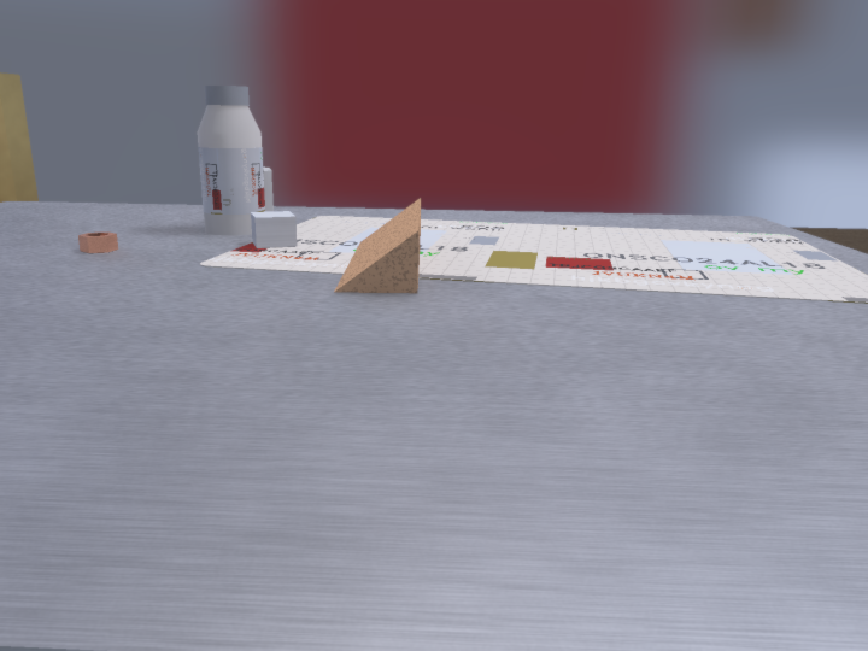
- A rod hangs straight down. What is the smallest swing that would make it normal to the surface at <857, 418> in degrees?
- approximately 0°
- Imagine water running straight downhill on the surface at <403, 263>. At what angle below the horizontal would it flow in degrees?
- approximately 90°
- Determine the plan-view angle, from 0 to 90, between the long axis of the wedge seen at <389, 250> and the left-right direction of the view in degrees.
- approximately 89°
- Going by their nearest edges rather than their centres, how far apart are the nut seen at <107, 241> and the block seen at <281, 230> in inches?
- approximately 3 inches
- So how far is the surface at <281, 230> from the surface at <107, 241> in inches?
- approximately 4 inches
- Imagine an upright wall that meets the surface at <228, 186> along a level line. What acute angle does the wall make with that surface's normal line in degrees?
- approximately 90°
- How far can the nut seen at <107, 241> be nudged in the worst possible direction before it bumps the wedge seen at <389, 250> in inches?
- approximately 6 inches
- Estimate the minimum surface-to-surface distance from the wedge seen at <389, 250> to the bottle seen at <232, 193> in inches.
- approximately 3 inches
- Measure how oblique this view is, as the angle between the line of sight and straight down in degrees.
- approximately 73°
